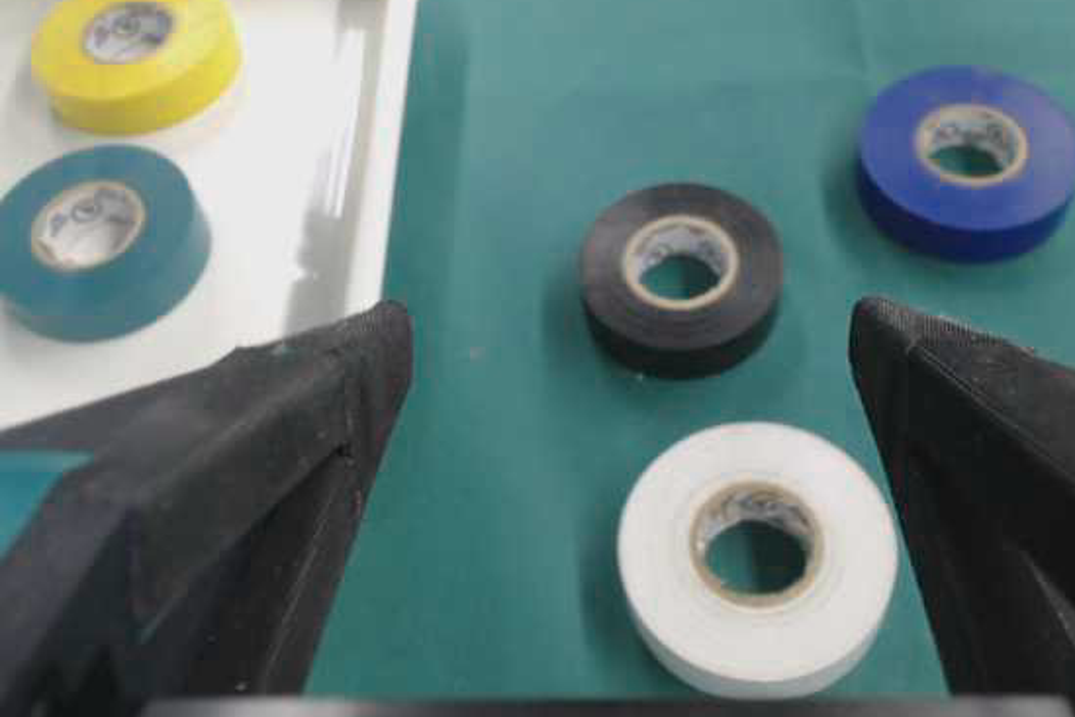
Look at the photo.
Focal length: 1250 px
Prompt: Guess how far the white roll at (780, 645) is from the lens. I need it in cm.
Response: Approximately 32.7 centimeters.

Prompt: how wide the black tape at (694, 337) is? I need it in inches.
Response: Approximately 2.5 inches.

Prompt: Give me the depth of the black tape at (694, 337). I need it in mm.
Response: Approximately 391 millimeters.

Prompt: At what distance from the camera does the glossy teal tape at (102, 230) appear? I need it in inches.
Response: Approximately 17.2 inches.

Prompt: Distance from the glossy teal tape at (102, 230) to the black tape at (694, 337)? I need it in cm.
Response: Approximately 21.2 centimeters.

